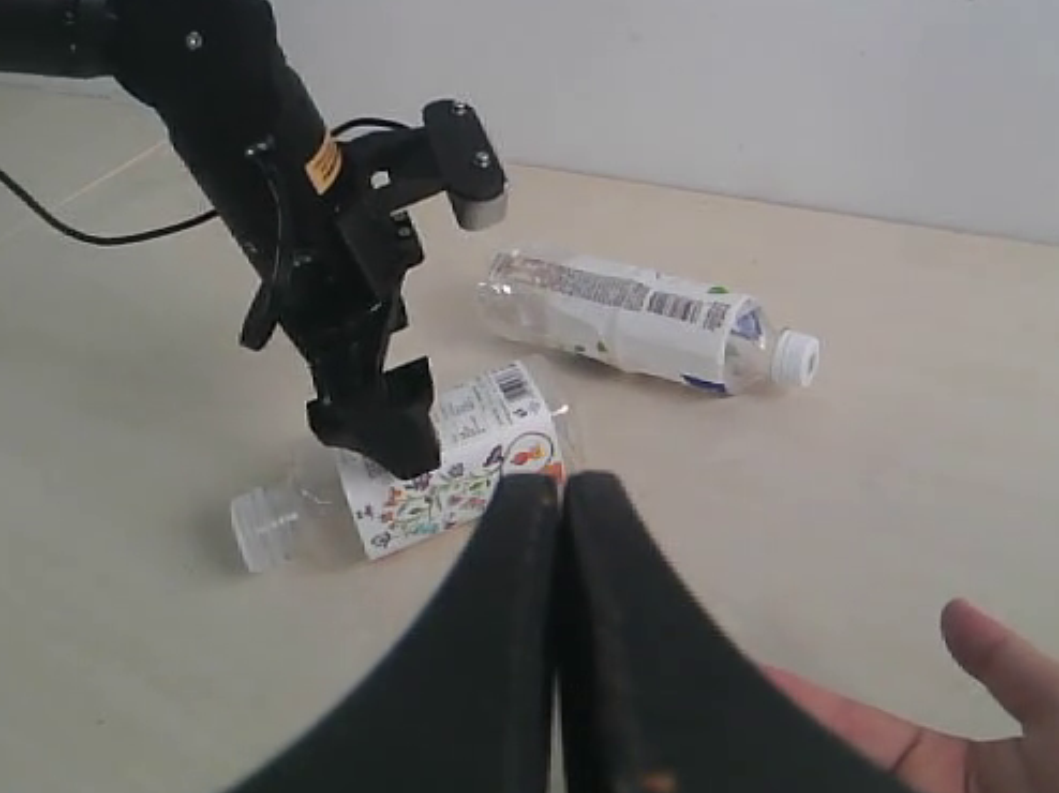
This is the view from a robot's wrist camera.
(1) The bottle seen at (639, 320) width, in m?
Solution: Approx. 0.058 m
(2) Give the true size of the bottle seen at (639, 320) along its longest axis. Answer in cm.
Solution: Approx. 21.6 cm
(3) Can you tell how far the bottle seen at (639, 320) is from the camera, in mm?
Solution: Approx. 611 mm
